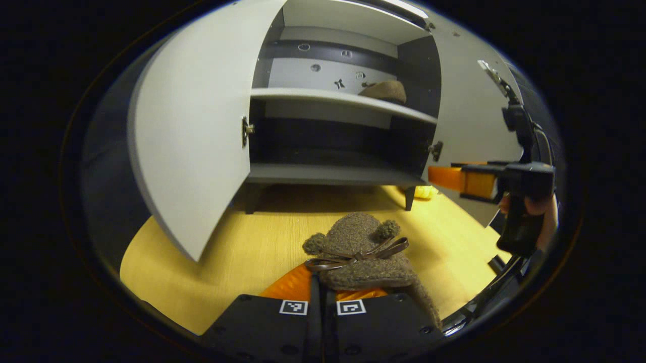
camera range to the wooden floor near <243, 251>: 11 in
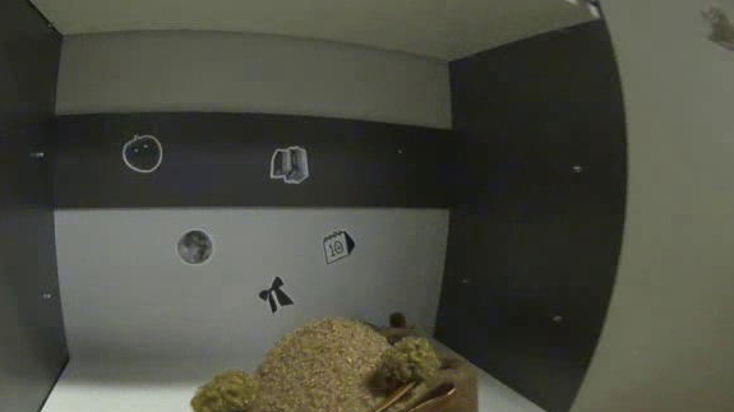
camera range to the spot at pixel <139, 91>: 15 in
